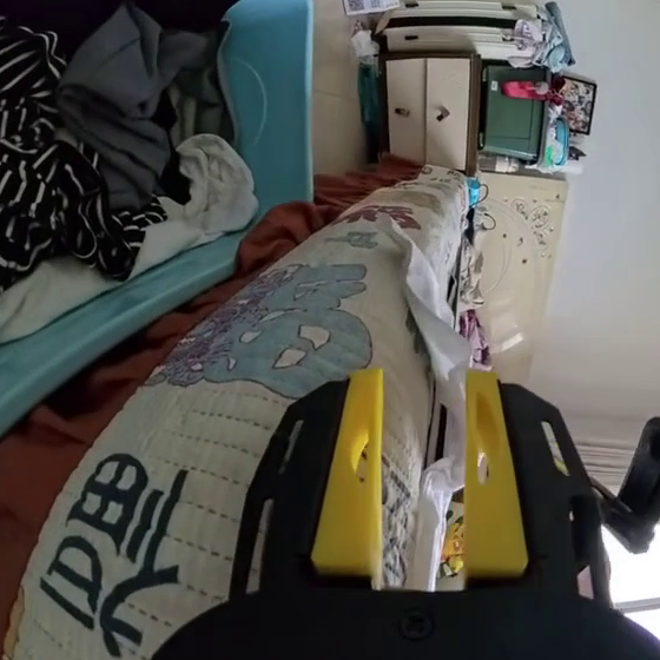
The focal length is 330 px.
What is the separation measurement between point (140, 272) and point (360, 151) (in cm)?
138.5

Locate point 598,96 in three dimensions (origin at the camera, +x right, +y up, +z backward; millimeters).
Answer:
(1461, 1515, -1262)

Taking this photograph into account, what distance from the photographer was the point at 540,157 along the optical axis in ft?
4.400

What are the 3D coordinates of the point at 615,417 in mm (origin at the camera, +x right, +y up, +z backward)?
(2641, -796, -2212)

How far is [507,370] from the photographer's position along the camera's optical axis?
2.371m

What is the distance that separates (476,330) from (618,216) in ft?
4.204

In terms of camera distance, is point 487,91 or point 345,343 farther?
point 487,91

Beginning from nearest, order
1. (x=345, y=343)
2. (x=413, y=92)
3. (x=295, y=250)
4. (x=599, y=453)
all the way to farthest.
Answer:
(x=345, y=343), (x=295, y=250), (x=413, y=92), (x=599, y=453)

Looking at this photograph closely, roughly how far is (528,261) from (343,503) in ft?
7.458

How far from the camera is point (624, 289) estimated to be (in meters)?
1.726

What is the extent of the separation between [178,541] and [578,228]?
242.6 centimetres

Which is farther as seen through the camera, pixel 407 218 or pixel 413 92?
pixel 413 92

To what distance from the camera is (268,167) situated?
47.4 cm

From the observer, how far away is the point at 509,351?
227.7 cm

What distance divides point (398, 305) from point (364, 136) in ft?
4.916

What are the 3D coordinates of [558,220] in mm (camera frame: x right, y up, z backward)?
(1397, 750, -1704)

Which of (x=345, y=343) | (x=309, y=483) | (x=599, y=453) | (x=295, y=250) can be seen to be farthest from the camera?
(x=599, y=453)

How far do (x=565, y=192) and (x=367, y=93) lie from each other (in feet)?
4.358

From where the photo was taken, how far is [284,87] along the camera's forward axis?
418mm

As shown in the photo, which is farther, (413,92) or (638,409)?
(638,409)

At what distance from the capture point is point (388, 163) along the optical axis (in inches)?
52.69

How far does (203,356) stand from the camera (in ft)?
0.652

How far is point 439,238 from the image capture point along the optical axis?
1.752 ft
